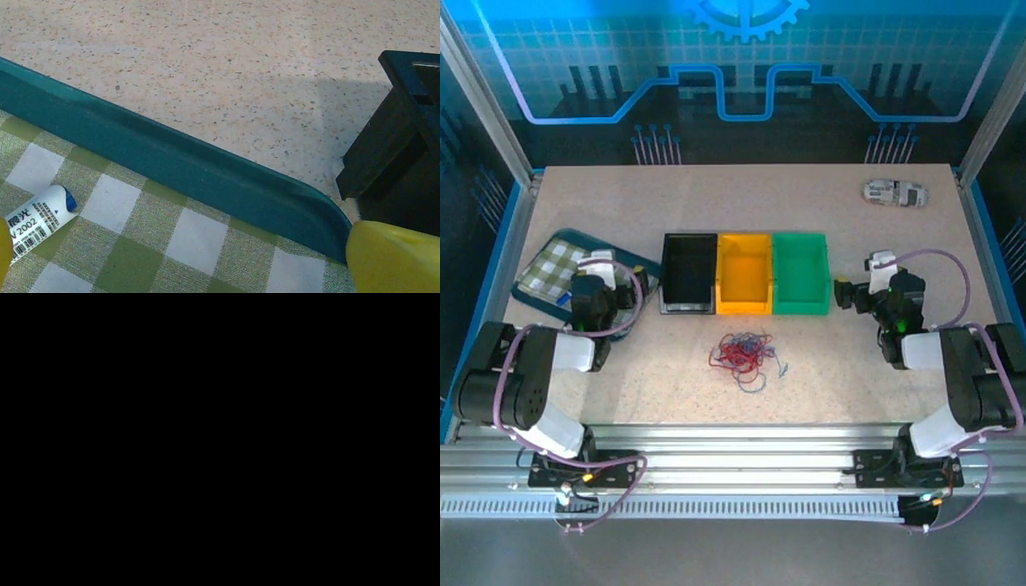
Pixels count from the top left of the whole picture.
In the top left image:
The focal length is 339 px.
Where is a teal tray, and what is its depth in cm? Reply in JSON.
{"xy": [156, 154], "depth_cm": 20.3}
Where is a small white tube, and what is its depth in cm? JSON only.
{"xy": [43, 222], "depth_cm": 15.2}
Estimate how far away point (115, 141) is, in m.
0.208
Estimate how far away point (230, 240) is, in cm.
16.3
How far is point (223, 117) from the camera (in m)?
0.234
